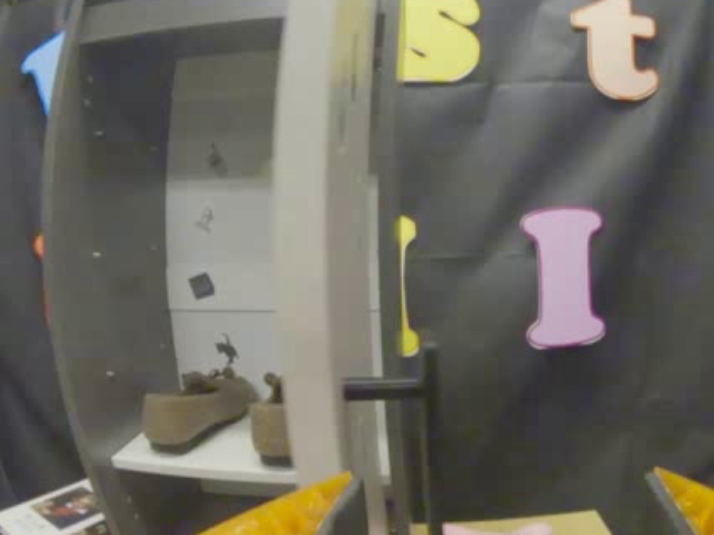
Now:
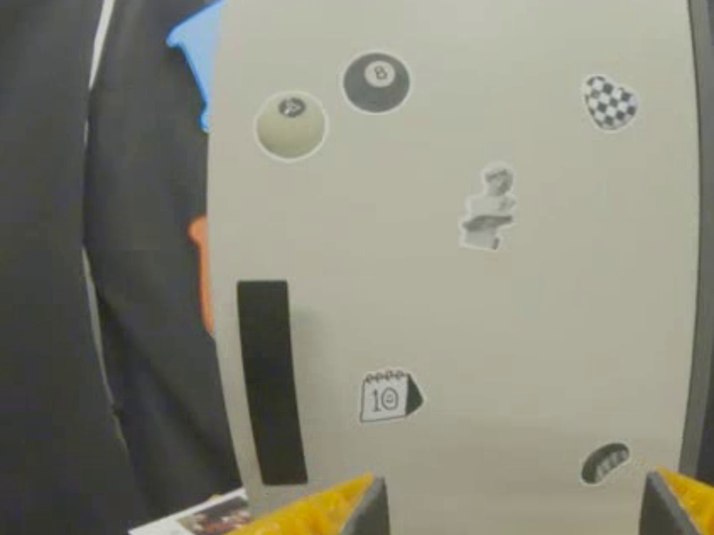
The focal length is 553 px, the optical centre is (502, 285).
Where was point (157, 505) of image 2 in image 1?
[19, 497]
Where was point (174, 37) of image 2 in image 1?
[28, 64]
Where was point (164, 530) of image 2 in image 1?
[19, 515]
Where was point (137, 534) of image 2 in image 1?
out of view
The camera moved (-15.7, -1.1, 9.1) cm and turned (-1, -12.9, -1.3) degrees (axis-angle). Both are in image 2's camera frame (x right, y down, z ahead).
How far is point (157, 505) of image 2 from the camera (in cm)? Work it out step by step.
Match in image 1: (19, 497)
Lens distortion: too large to triangulate
Estimated depth ≈ 102.9 cm
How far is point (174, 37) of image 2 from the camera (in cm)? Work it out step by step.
Match in image 1: (28, 64)
Lens distortion: too large to triangulate
Estimated depth ≈ 98.2 cm
